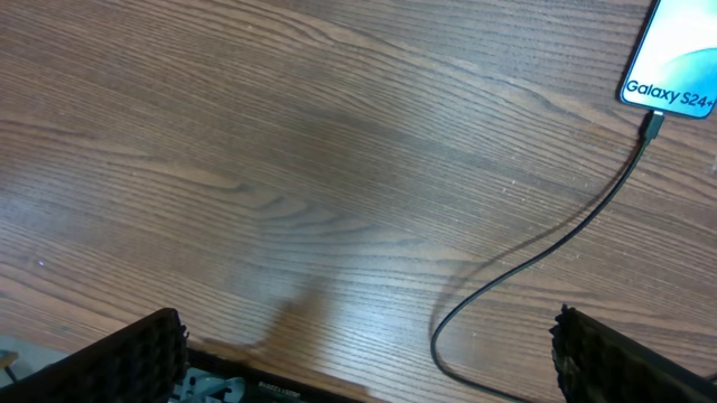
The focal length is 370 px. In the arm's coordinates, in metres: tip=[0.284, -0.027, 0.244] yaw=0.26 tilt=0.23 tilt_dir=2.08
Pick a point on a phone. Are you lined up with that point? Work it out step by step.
Phone: at (670, 77)
Spot straight below the gripper: (374, 176)
Gap right in the picture ≈ 0.241 m
Gap up in the picture ≈ 0.089 m
Picture right, in the arm's axes = (cos(yaw), sin(yaw)) = (cos(0.26), sin(0.26)) = (0.966, 0.257)
Picture up, in the arm's axes = (-sin(yaw), cos(yaw)) = (-0.257, 0.966)
Move = gap right × picture right + gap up × picture up = 0.241 × (0.966, 0.257) + 0.089 × (-0.257, 0.966) = (0.210, 0.148) m
New position = tip + move = (0.284, -0.027) + (0.210, 0.148) = (0.494, 0.121) m
Distance to move = √(0.210² + 0.148²) = 0.257 m
Lined up (within 0.02 m)? 0.257 ≥ 0.02, so no
